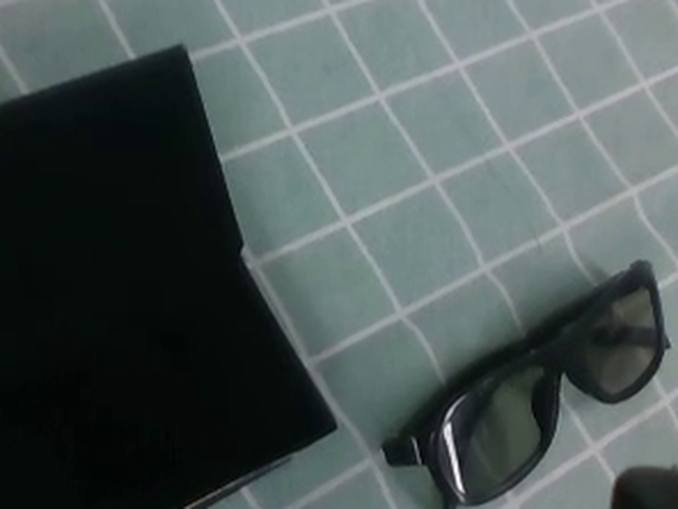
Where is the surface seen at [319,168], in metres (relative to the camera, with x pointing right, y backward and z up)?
(-0.007, -0.509, 0.032)

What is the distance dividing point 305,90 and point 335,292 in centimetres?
8.0

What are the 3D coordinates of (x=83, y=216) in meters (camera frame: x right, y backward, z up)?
(-0.074, -0.399, 0.011)

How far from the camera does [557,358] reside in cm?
52.3

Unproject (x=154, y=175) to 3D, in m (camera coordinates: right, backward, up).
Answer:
(-0.056, -0.418, 0.024)

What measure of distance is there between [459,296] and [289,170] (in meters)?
0.079

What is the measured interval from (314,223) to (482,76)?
113mm

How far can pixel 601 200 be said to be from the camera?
0.575m

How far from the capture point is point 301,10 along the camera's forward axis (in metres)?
0.532

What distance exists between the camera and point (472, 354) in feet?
1.683

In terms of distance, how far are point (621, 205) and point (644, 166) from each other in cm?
2.5

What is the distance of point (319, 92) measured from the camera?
20.56 inches

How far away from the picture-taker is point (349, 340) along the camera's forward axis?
1.599ft

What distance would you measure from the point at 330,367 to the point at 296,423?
2.36 inches

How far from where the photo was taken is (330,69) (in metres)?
0.529

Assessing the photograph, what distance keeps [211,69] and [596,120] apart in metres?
0.177

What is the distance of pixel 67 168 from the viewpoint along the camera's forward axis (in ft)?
1.314

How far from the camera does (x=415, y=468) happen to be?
48.1cm
